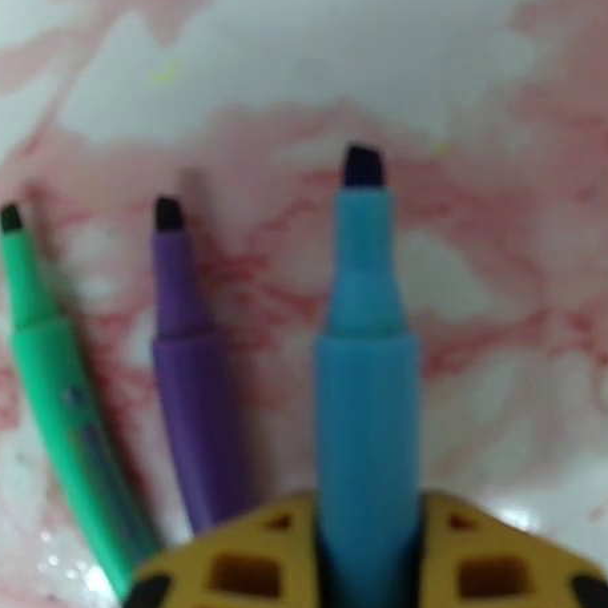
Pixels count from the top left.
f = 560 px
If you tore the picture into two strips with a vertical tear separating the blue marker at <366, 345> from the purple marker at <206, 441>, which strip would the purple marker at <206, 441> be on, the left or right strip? left
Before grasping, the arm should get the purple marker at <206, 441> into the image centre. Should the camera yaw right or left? left
